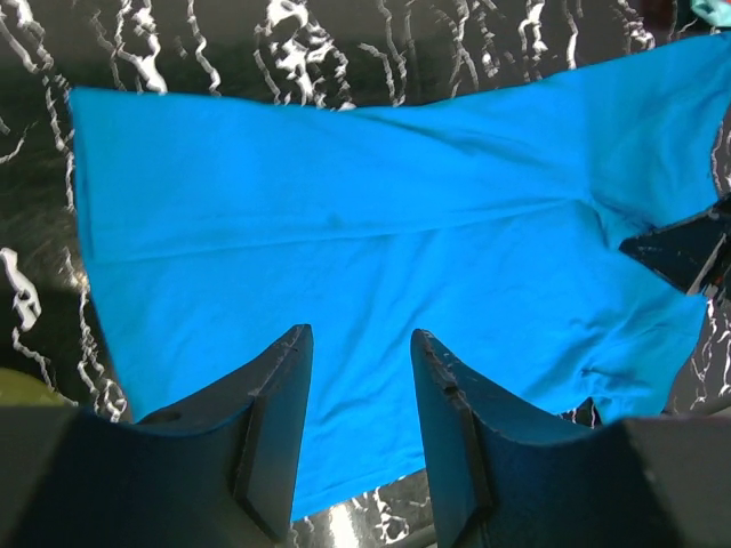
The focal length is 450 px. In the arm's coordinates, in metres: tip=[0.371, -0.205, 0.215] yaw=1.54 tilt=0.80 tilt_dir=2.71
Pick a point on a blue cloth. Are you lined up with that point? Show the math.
Blue cloth: pixel (468, 219)
Spot straight below the gripper: (265, 268)
Error right in the image: about 0.175 m
Error up in the image: about 0.037 m
Image right, in the arm's axes = (cos(yaw), sin(yaw)) = (cos(1.54), sin(1.54)) = (0.031, 1.000)
Image up, in the arm's axes = (-sin(yaw), cos(yaw)) = (-1.000, 0.031)
Move = error right * image right + error up * image up = 0.175 * (0.031, 1.000) + 0.037 * (-1.000, 0.031) = (-0.032, 0.176) m
Goal = tip + move = (0.371, -0.205) + (-0.032, 0.176) = (0.339, -0.029) m
Length of the move = sqrt((-0.032)^2 + 0.176^2) = 0.179 m
Lined up (within 0.02 m)? 0.179 >= 0.02, so no
